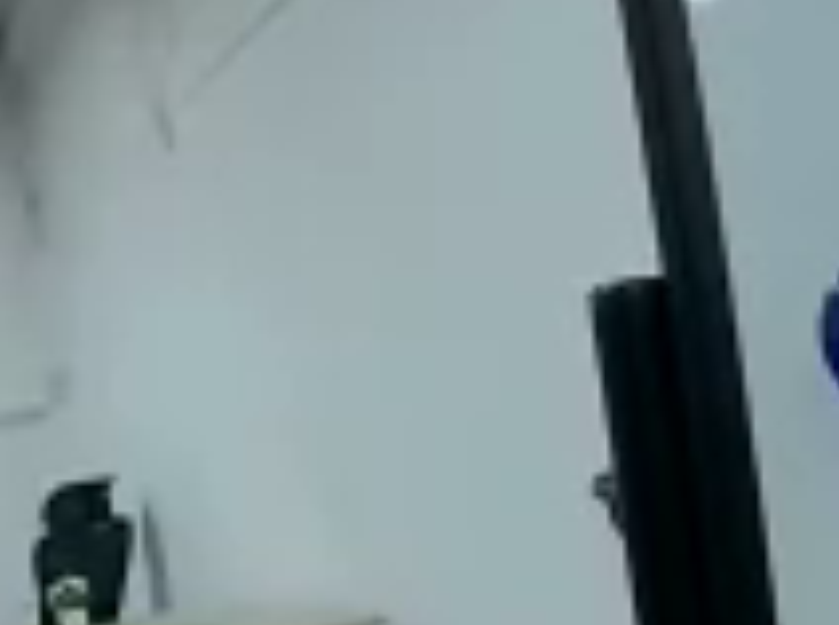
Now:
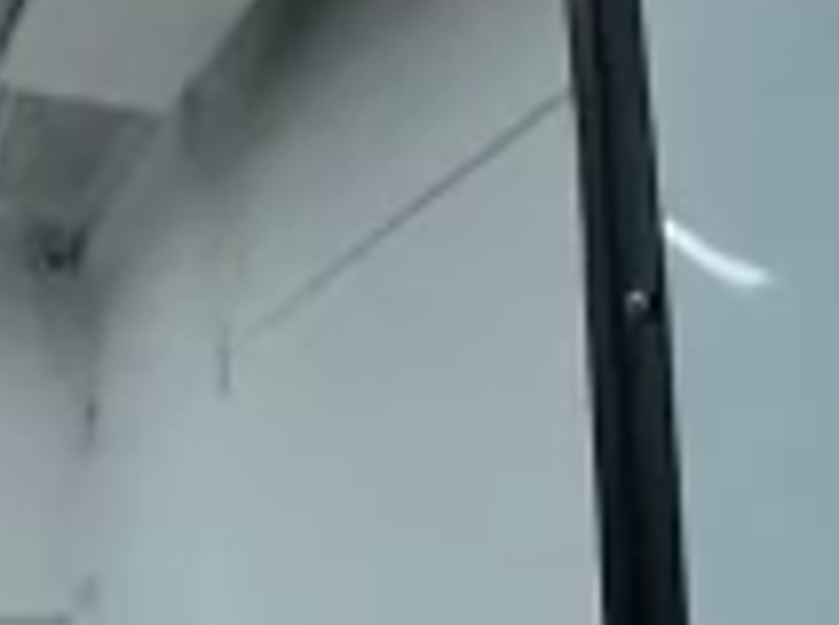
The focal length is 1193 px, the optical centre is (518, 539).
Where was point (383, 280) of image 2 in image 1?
[321, 18]
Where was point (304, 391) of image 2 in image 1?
[254, 142]
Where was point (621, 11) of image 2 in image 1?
out of view
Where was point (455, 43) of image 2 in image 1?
out of view
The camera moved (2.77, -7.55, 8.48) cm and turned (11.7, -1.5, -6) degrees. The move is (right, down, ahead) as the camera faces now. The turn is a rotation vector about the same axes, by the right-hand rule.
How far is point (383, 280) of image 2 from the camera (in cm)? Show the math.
Match in image 1: (321, 18)
Lens distortion: too large to triangulate
Depth by eye ~ 248.9 cm
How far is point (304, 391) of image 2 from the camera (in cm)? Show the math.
Match in image 1: (254, 142)
Lens distortion: too large to triangulate
Depth by eye ~ 285.2 cm
